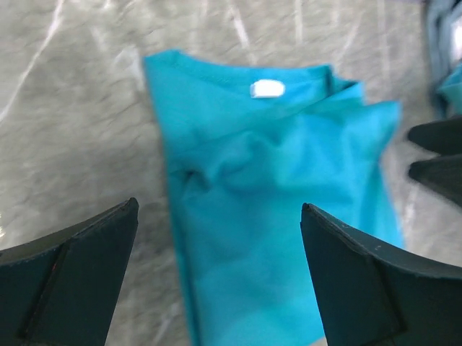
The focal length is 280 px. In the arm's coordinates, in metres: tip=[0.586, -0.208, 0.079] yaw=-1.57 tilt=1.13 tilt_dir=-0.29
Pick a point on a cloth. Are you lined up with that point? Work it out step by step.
Cloth: at (247, 158)
Where the gripper would land if it went straight down: (198, 209)
Error right in the image ≈ 0.024 m
Error up in the image ≈ 0.031 m
Image right, in the arm's axes = (cos(yaw), sin(yaw)) = (cos(-1.57), sin(-1.57)) = (0.001, -1.000)
Image up, in the arm's axes = (-sin(yaw), cos(yaw)) = (1.000, 0.001)
Move = error right * image right + error up * image up = 0.024 * (0.001, -1.000) + 0.031 * (1.000, 0.001) = (0.031, -0.024) m
Goal = tip + move = (0.586, -0.208) + (0.031, -0.024) = (0.617, -0.232) m
Distance to move = sqrt(0.031^2 + (-0.024)^2) = 0.039 m
Lined up (within 0.02 m)? 0.039 >= 0.02, so no
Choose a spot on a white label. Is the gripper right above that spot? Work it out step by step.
White label: at (263, 88)
Where the gripper would land if it went straight down: (198, 209)
Error right in the image ≈ 0.061 m
Error up in the image ≈ 0.100 m
Image right, in the arm's axes = (cos(yaw), sin(yaw)) = (cos(-1.57), sin(-1.57)) = (0.001, -1.000)
Image up, in the arm's axes = (-sin(yaw), cos(yaw)) = (1.000, 0.001)
Move = error right * image right + error up * image up = 0.061 * (0.001, -1.000) + 0.100 * (1.000, 0.001) = (0.100, -0.061) m
Goal = tip + move = (0.586, -0.208) + (0.100, -0.061) = (0.686, -0.269) m
Distance to move = sqrt(0.100^2 + (-0.061)^2) = 0.117 m
Lined up (within 0.02 m)? 0.117 >= 0.02, so no
